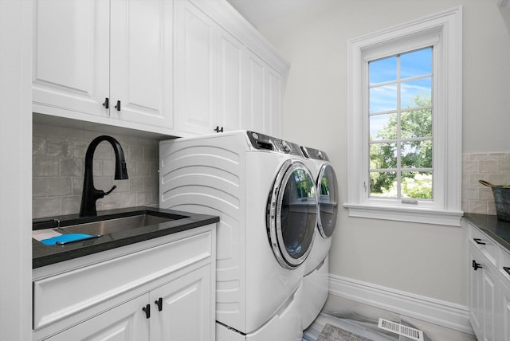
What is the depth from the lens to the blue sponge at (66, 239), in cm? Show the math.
Edges: (44, 244), (100, 235)
Physical size across the view ≈ 21.8 cm
Size in the image = √((100 - 44)² + (244 - 235)²) = 57 px
Focal length ≈ 240 px
Depth = focal length × physical size / size in the image = 240 × 21.8 / 57 = 91.8 cm
